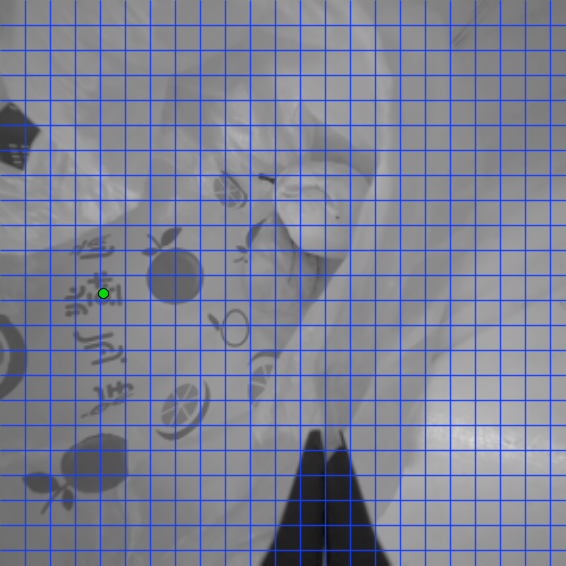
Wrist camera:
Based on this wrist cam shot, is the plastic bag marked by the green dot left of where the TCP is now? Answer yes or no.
Yes.
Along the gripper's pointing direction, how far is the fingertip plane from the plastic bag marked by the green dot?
Approx. 136 millimeters.
